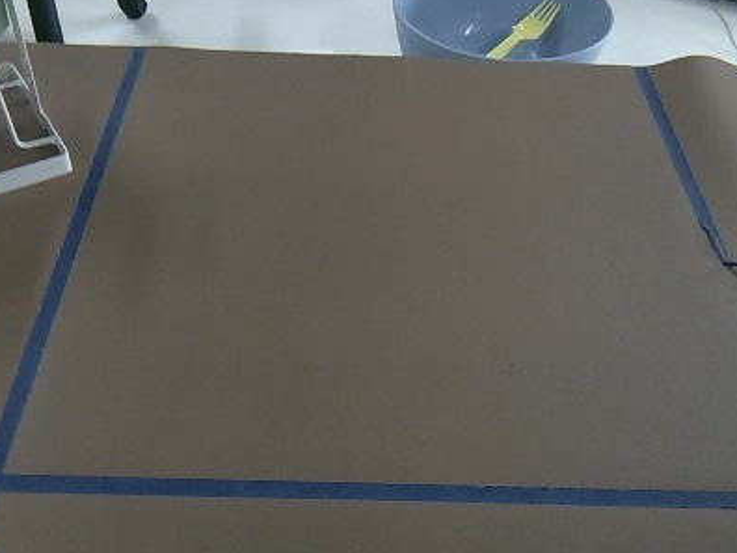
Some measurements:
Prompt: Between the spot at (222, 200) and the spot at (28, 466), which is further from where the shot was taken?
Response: the spot at (222, 200)

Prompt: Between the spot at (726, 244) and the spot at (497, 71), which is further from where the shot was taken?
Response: the spot at (497, 71)

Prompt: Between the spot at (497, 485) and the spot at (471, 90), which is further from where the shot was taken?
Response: the spot at (471, 90)

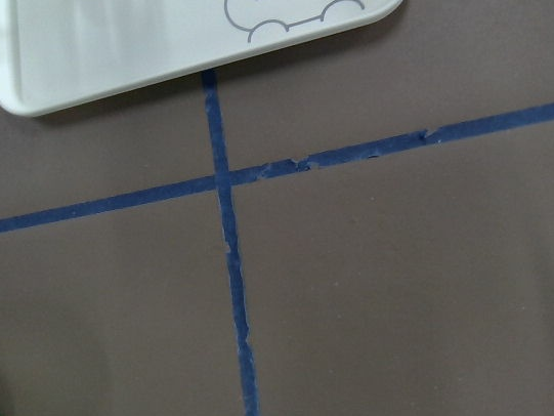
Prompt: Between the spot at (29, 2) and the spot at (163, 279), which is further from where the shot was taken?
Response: the spot at (29, 2)

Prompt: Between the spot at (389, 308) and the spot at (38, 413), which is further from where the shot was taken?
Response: the spot at (38, 413)

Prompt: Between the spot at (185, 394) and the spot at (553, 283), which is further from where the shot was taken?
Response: the spot at (185, 394)

